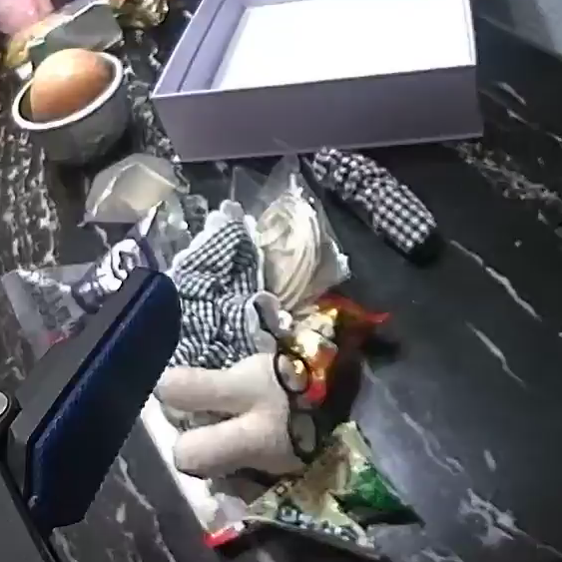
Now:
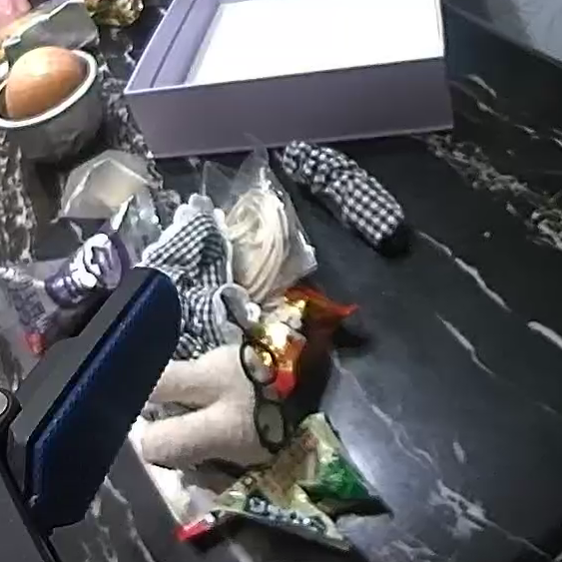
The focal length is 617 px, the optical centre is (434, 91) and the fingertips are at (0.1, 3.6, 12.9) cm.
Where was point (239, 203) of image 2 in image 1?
[269, 209]
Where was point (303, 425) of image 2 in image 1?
[335, 434]
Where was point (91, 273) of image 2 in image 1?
[118, 277]
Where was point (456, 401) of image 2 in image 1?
[487, 410]
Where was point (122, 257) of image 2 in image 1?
[150, 262]
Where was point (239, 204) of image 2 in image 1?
[269, 210]
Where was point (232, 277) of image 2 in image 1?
[263, 284]
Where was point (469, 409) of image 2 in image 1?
[500, 419]
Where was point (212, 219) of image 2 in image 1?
[243, 225]
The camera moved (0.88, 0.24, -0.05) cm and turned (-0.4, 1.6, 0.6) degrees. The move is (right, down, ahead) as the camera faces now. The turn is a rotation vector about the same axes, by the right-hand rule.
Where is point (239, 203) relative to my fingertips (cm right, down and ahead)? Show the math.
Match in image 1: (269, 209)
Lens distortion: too large to triangulate
Depth by eye ≈ 33.8 cm
Right of the camera ≈ -11.2 cm
Down from the camera ≈ 6.4 cm
From the fingertips = (right, down, depth) - fingertips = (-11.2, 6.4, 33.8) - (0.1, 3.6, 12.9) = (-11.3, 2.8, 20.9) cm
Between the fingers? no
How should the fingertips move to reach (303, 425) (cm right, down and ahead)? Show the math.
Match in image 1: (335, 434)
Lens distortion: too large to triangulate
Depth by eye ≈ 23.8 cm
Right of the camera ≈ -5.7 cm
Down from the camera ≈ 14.7 cm
From the fingertips = (right, down, depth) - fingertips = (-5.7, 14.7, 23.8) - (0.1, 3.6, 12.9) = (-5.8, 11.1, 10.9) cm
Between the fingers? no
